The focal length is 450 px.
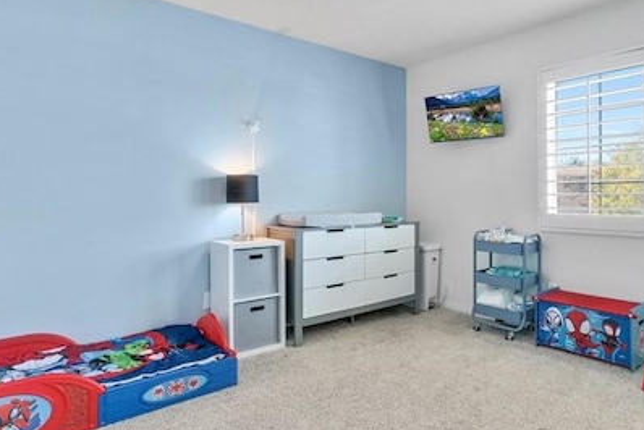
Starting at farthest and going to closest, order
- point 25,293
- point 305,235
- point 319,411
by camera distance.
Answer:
point 305,235, point 25,293, point 319,411

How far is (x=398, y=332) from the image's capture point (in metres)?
3.67

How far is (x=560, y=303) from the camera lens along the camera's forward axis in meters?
3.04

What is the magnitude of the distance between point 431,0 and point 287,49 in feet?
4.49

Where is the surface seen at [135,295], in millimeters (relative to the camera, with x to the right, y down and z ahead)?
(-1260, 544, 3259)

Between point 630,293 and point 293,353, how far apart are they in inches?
96.5

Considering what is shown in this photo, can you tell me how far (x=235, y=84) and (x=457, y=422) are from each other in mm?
2868

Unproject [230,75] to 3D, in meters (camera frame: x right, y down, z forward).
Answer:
(-0.71, -1.12, 3.62)

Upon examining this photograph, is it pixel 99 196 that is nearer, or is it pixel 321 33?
pixel 99 196

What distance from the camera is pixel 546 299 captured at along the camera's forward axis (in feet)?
10.3

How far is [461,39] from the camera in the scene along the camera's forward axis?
3793 mm

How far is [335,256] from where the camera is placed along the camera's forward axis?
3665 mm

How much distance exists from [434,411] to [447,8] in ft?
8.86

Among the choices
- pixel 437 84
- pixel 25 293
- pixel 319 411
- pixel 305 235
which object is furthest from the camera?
pixel 437 84

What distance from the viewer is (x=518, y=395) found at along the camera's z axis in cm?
245

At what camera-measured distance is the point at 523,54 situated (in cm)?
356

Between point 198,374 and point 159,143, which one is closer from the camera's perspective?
point 198,374

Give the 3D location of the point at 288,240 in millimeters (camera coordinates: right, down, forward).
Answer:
(-242, 193, 3591)

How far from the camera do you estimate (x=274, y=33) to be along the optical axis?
150 inches

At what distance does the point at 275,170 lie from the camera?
390 centimetres

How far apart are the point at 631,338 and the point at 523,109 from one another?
1.94 meters

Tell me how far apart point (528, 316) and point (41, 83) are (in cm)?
376
